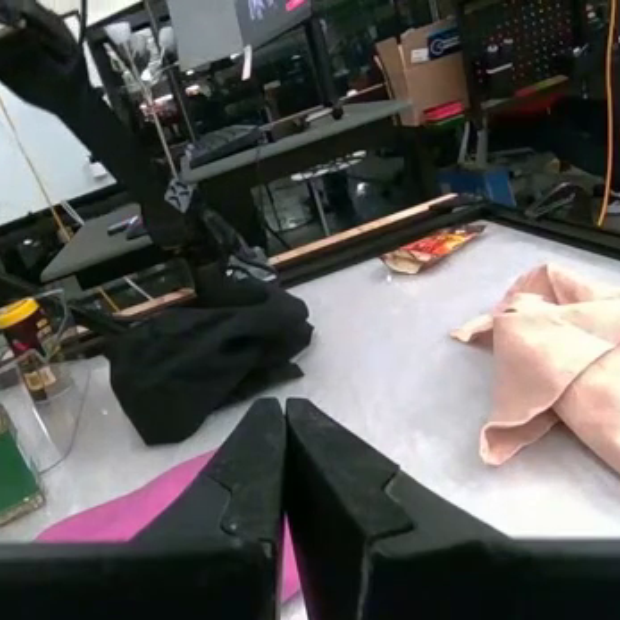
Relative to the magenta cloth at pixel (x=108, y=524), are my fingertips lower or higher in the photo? higher
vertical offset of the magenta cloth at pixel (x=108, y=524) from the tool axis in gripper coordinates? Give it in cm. 18.2 cm down
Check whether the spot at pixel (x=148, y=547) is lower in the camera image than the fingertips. yes
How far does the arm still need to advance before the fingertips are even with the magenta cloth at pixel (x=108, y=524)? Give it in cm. 19.3 cm
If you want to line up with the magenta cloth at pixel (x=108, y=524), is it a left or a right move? left
